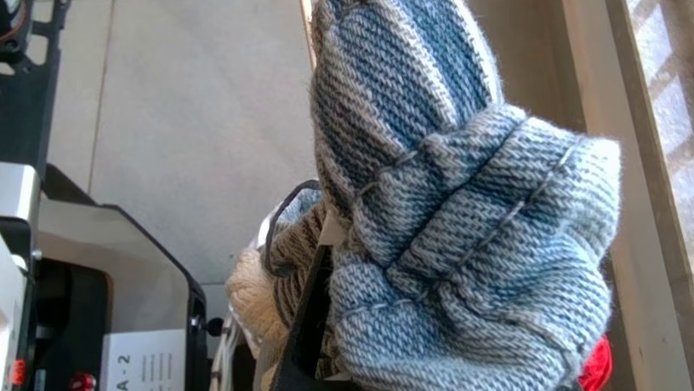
The camera is separated from pixel (213, 19) by 1137 mm.
The camera is separated from pixel (119, 336) by 622 mm.
The camera is separated from pixel (275, 69) by 1084 mm.
